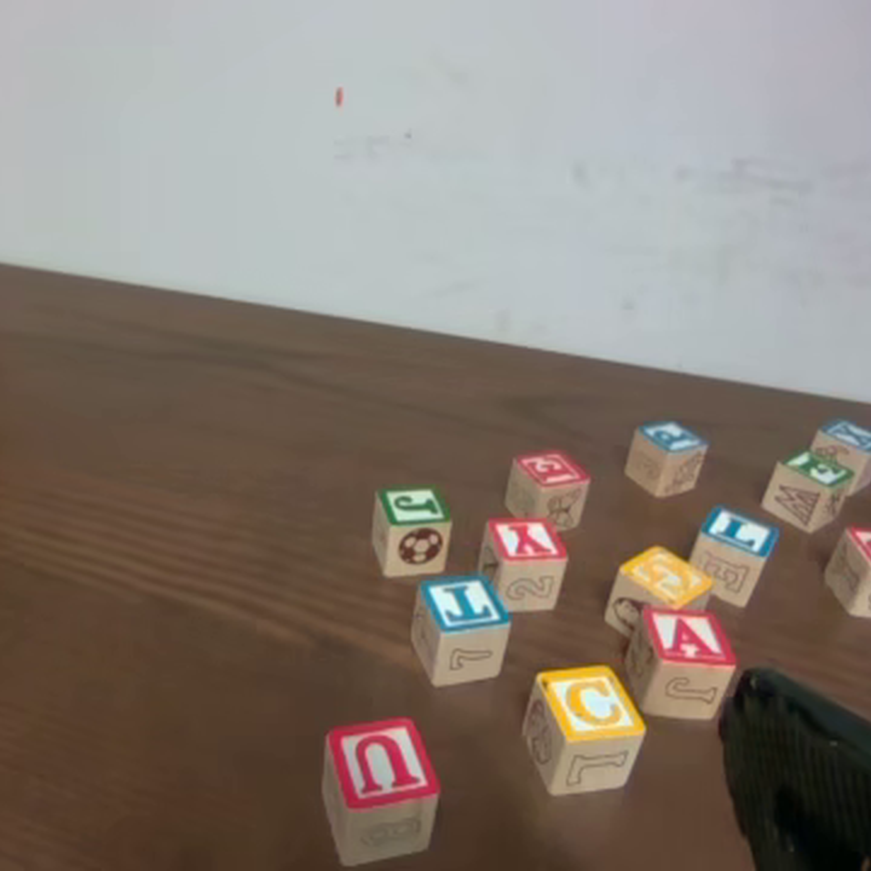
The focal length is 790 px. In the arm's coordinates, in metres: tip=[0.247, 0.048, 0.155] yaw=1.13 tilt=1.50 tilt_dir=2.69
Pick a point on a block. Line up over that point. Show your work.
Block: pixel (584, 727)
Where the gripper would land: below the image
Gap right in the image ≈ 0.094 m
Gap up in the image ≈ 0.115 m
Image right, in the arm's axes = (cos(yaw), sin(yaw)) = (cos(1.13), sin(1.13)) = (0.427, 0.904)
Image up, in the arm's axes = (-sin(yaw), cos(yaw)) = (-0.904, 0.427)
Move = gap right × image right + gap up × image up = 0.094 × (0.427, 0.904) + 0.115 × (-0.904, 0.427) = (-0.064, 0.134) m
Goal = tip + move = (0.247, 0.048) + (-0.064, 0.134) = (0.183, 0.182) m
Length of the move = √((-0.064)² + 0.134²) = 0.148 m
Lined up before moving (within 0.02 m)? 0.148 ≥ 0.02, so no
